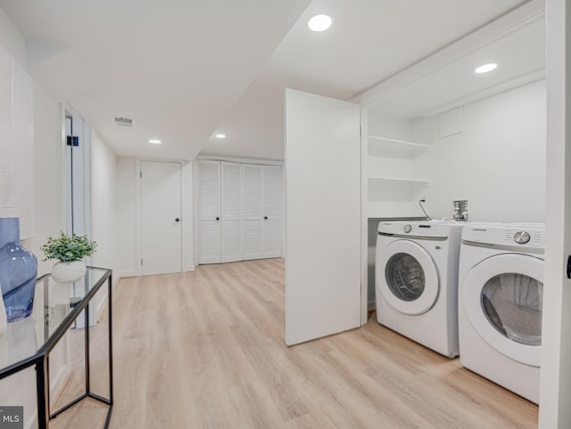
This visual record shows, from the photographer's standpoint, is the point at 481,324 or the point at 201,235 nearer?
the point at 481,324

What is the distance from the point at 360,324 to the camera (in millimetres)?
2401

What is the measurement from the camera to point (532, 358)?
1418mm

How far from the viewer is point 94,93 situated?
5.71ft

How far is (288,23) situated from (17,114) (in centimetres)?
125

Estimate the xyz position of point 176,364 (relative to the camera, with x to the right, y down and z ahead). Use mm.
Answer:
(-772, 1050, 1765)

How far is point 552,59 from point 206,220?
4.82 m

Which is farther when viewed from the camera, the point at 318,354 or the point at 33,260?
the point at 318,354

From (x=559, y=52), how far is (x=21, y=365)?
149 centimetres

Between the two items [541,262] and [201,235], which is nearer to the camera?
[541,262]

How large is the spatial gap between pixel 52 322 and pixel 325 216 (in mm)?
1781

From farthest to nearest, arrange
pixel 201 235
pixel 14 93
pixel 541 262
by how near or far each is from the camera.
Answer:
pixel 201 235 → pixel 541 262 → pixel 14 93

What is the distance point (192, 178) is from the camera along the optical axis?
4424 millimetres

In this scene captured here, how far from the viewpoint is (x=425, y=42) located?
5.51 ft

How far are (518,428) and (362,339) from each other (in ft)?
3.29

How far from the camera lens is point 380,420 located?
1326mm

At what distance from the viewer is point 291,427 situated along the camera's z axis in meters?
1.26

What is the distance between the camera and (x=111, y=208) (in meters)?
3.50

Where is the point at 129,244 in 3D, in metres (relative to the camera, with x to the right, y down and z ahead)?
(-2.51, 0.49, 4.01)

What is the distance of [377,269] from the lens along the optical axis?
236cm

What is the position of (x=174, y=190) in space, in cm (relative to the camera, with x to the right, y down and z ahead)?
(-191, -41, 429)

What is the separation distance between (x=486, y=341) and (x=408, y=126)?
226 centimetres

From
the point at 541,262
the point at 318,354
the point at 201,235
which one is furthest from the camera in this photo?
the point at 201,235
